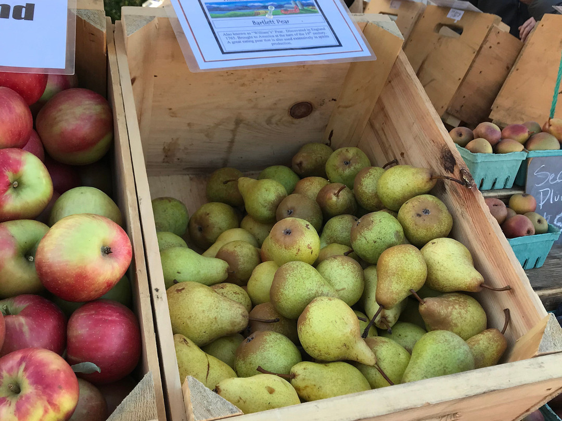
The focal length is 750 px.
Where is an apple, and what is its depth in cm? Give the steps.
Pixel: (82, 257)
Opposite edges: (39, 277), (127, 237)
Apparent span = √((127 - 39)² + (277 - 237)²) = 97 px
Actual span ≈ 9.0 cm
Depth = focal length · actual span / apparent span = 750 · 9.0 / 97 = 69.6 cm
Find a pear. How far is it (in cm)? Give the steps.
Pixel: (257, 392)
Opposite edges: (215, 387), (297, 395)
Apparent span = √((297 - 215)² + (395 - 387)²) = 82 px
Actual span ≈ 7.8 cm
Depth = focal length · actual span / apparent span = 750 · 7.8 / 82 = 71.3 cm
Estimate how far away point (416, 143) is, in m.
0.967
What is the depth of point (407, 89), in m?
0.985
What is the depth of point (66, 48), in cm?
80.0
